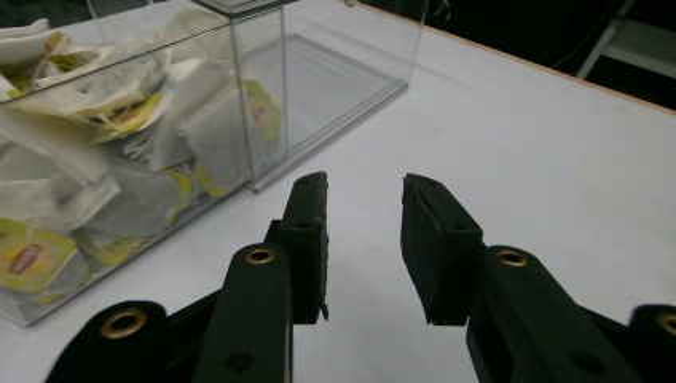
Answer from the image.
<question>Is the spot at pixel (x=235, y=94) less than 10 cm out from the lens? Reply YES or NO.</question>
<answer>NO</answer>
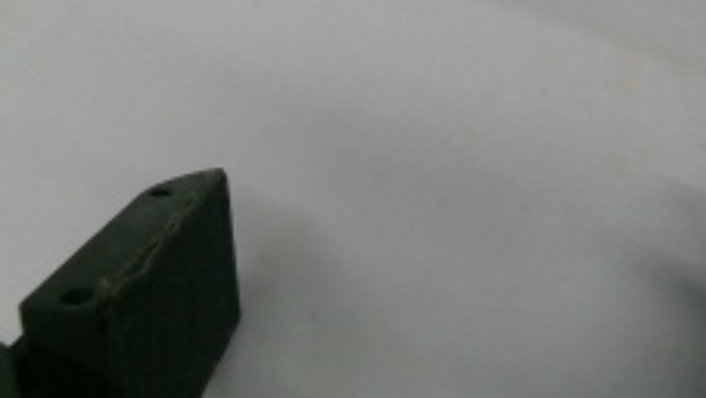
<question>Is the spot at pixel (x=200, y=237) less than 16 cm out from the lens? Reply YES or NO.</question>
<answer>YES</answer>
